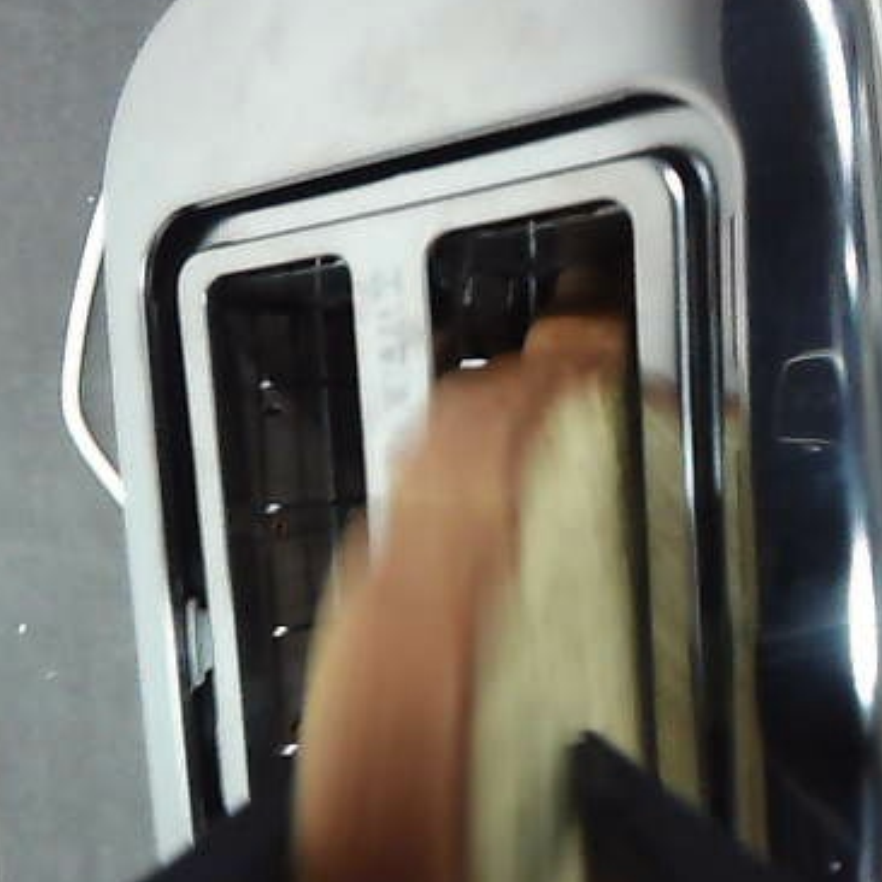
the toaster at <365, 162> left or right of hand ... left
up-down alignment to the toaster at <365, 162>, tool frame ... 6.7 centimeters up
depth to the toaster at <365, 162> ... 17.8 centimeters
